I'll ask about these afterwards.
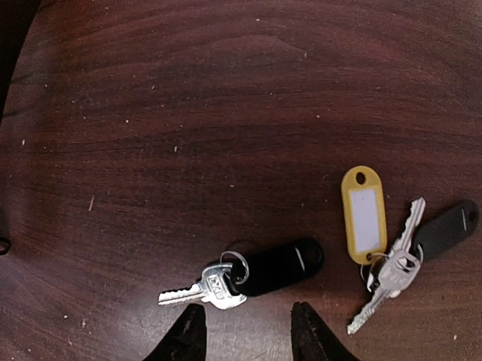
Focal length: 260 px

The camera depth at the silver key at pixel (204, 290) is 5 in.
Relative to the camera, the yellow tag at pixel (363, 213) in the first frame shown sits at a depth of 4 in.
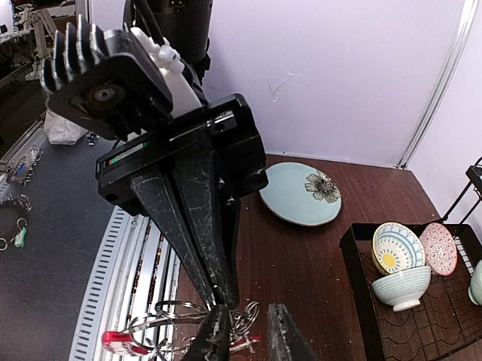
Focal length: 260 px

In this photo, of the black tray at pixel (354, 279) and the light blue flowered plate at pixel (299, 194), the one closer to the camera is the black tray.
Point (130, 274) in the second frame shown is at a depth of 15 in.
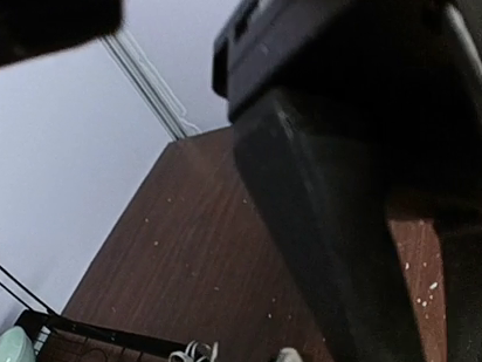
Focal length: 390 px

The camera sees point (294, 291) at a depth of 18 in.
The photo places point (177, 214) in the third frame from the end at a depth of 5 in.
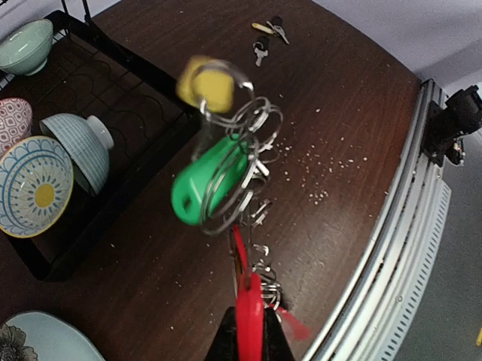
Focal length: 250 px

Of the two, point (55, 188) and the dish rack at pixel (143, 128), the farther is the dish rack at pixel (143, 128).
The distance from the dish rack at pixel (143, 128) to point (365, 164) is 14 in.
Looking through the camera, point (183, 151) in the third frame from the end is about 5 in away.
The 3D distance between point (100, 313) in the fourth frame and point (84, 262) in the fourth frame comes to 3 in.
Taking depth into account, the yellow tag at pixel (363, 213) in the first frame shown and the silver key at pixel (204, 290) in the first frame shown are 4 in apart.
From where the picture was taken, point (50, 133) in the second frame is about 21 in away.
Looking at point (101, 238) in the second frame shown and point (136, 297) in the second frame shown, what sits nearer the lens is point (136, 297) in the second frame shown.
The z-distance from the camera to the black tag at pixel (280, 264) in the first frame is 5 in.
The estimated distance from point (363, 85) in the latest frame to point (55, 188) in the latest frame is 22 in.
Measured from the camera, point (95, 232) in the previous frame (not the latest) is 30 in away.
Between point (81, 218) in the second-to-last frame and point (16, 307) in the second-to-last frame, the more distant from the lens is point (81, 218) in the second-to-last frame.
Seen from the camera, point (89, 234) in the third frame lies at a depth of 29 in.
